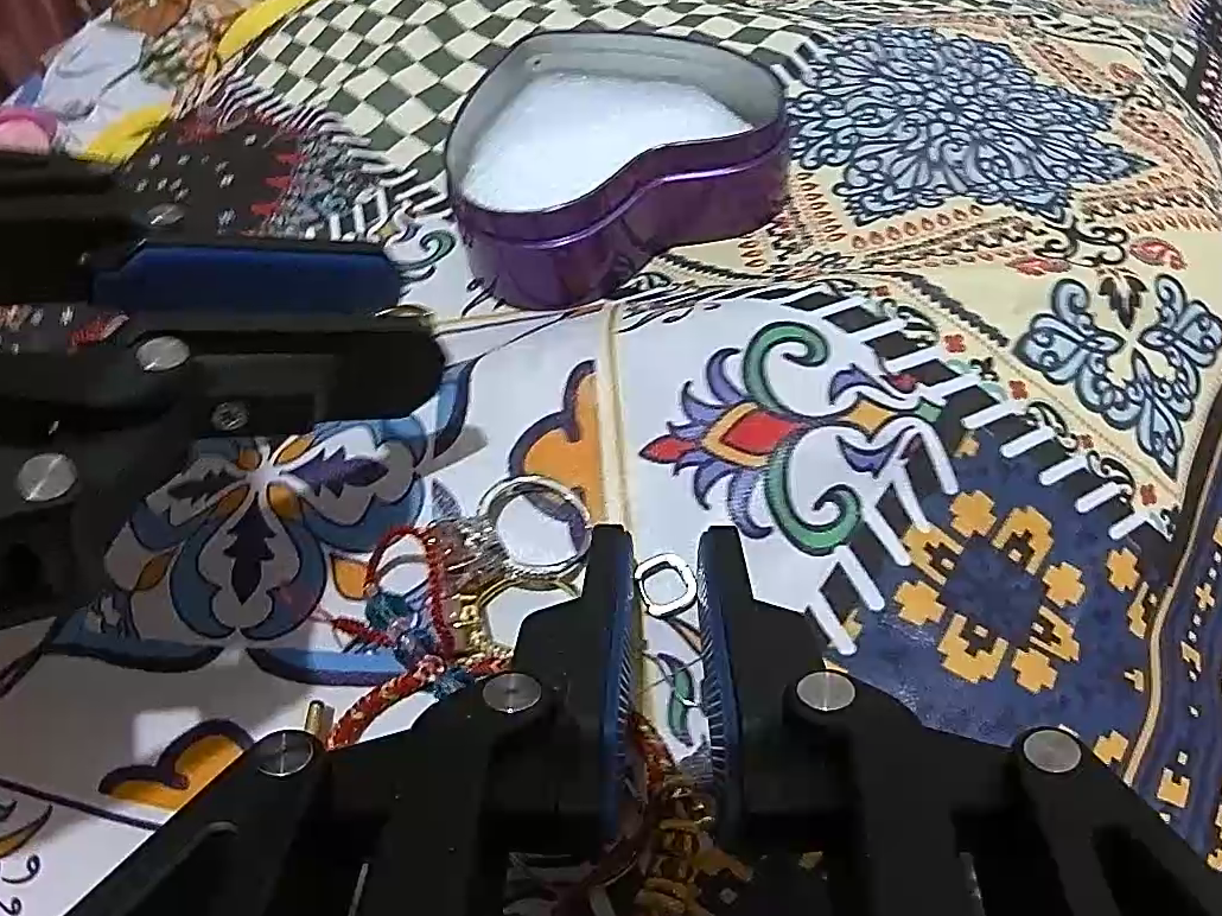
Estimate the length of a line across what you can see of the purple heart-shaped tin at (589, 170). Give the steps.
Physical size ≈ 9.4 cm
Edge pixels: (446, 170), (785, 170)
Apparent size = 785 − 446 = 339 px
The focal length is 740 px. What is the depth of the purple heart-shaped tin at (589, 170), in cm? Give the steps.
Depth = focal length × physical size / apparent size = 740 × 9.4 / 339 = 20.5 cm
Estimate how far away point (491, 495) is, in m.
0.133
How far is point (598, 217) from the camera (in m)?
0.181
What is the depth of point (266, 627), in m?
0.114
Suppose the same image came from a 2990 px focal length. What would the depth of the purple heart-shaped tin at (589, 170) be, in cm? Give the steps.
Depth = focal length × physical size / apparent size = 2990 × 9.4 / 339 = 82.9 cm
